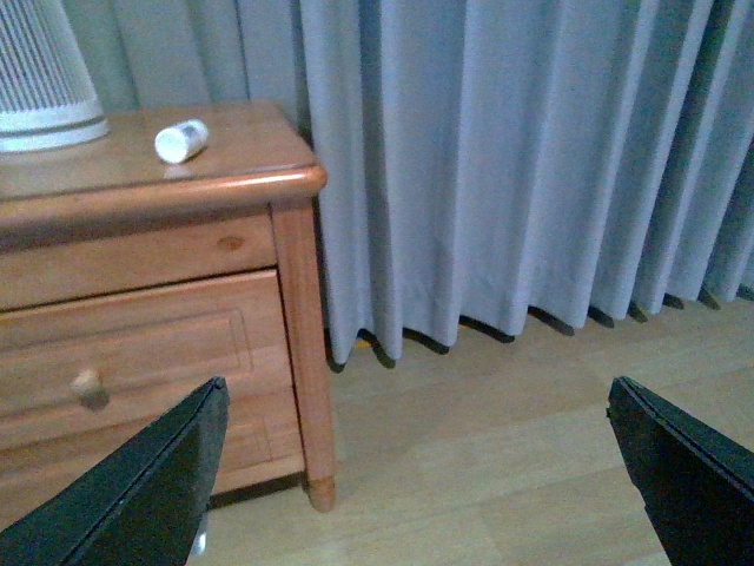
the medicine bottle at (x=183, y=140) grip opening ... 3 centimetres
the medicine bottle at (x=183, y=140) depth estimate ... 42 centimetres
